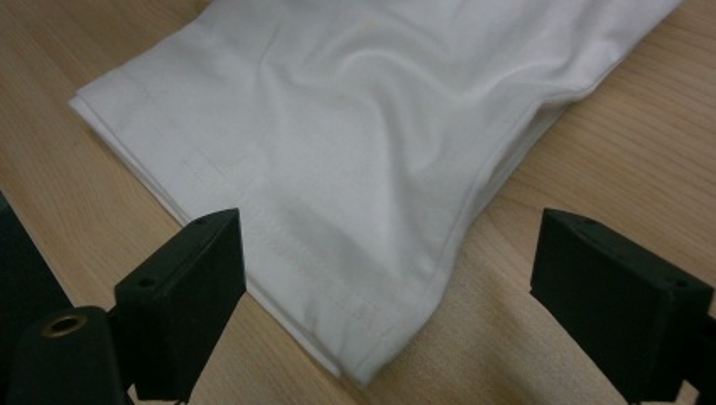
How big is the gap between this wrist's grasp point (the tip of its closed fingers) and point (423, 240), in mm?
14

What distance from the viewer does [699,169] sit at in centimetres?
13.4

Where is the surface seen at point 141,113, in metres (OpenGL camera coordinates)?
(-0.086, 0.036, -0.146)

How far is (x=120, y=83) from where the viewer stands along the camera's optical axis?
15.4cm

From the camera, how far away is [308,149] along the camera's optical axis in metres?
0.14

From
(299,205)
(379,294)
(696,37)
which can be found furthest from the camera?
(696,37)

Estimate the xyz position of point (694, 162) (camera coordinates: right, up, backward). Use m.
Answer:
(0.126, 0.015, -0.135)

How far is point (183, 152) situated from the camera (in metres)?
0.14

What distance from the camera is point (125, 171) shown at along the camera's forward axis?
15.9cm

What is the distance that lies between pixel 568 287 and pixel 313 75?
0.13m

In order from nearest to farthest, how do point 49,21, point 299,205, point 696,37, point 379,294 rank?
1. point 379,294
2. point 299,205
3. point 696,37
4. point 49,21

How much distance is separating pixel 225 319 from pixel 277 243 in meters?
0.05

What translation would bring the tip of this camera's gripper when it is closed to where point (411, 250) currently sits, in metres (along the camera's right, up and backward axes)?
(0.009, -0.007, -0.005)

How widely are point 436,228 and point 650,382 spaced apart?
0.06 meters

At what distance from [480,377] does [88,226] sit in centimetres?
16.0

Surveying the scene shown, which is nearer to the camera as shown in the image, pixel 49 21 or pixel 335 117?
pixel 335 117

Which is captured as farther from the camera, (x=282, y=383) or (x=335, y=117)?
(x=335, y=117)

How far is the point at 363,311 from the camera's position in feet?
0.37

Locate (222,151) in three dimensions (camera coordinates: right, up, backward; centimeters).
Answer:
(-5.5, 2.1, -14.9)

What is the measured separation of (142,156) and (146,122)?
15 mm

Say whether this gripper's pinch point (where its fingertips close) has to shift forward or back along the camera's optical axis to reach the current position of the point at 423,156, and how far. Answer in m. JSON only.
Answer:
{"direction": "forward", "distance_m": 0.021}

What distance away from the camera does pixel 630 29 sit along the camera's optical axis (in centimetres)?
14.4

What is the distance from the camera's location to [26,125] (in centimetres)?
17.5

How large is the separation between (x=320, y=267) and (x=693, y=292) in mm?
93

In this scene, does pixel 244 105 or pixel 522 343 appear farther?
pixel 244 105

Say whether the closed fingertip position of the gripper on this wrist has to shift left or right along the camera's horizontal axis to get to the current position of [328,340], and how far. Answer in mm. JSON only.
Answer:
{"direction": "left", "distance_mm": 18}

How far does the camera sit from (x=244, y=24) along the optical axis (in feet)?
0.58
